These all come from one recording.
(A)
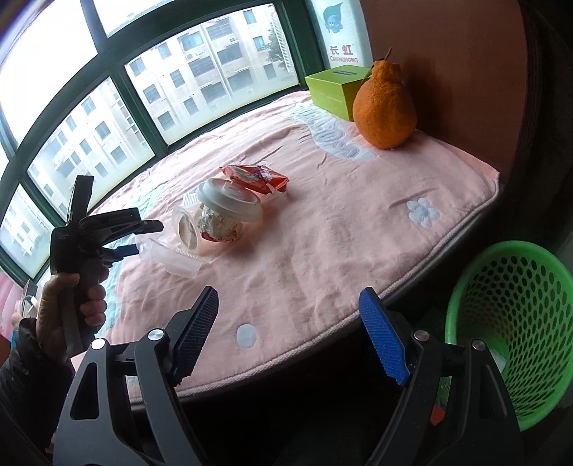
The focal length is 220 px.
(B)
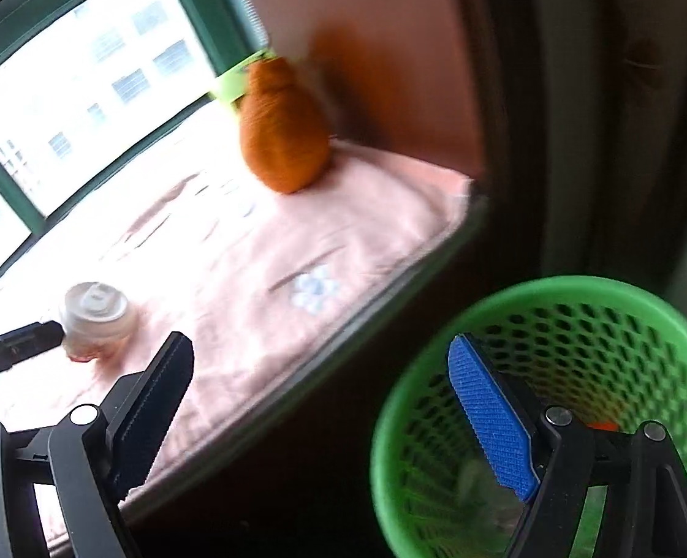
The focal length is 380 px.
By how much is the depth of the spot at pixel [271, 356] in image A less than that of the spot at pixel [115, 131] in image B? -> 55.2 cm.
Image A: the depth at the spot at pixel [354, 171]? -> About 30.7 cm.
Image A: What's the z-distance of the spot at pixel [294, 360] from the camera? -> About 17.3 cm.
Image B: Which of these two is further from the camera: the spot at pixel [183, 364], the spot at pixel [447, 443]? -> The spot at pixel [447, 443].
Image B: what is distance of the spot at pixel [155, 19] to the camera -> About 63.9 cm.
